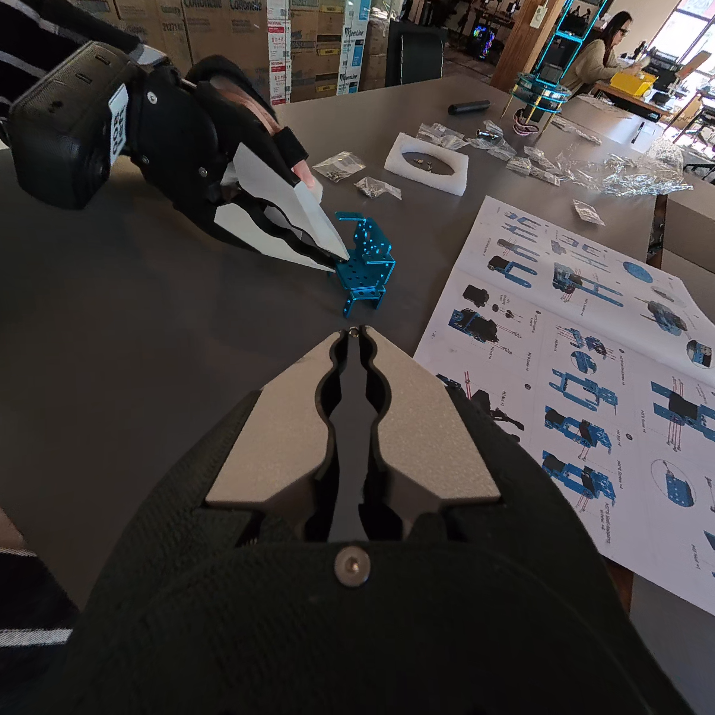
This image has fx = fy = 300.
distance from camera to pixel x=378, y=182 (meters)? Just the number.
0.366
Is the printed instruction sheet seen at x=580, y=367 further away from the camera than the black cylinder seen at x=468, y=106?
No
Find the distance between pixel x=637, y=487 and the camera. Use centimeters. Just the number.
21.3
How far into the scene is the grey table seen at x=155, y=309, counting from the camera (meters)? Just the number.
0.217
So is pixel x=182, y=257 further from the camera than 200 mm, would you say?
Yes
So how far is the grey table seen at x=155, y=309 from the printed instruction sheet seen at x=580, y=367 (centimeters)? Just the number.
35.2
